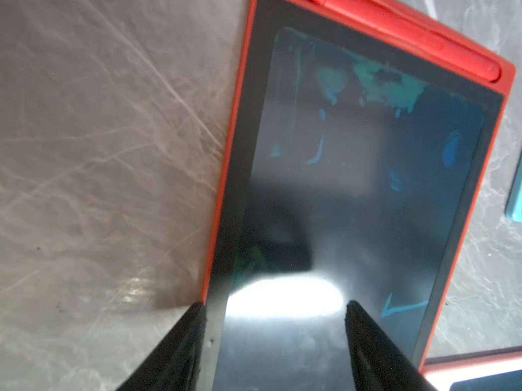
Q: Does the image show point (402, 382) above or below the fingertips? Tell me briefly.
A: Point (402, 382) appears below the fingertips in the image.
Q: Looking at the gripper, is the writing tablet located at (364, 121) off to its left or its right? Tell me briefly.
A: The writing tablet located at (364, 121)? right.
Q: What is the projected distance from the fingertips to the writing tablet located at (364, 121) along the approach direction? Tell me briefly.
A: Roughly 4.5 centimeters.
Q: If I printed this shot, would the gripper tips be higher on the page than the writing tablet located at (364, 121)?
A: No.
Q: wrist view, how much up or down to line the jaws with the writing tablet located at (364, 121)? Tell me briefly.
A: Around 6.6 centimeters up, I think.
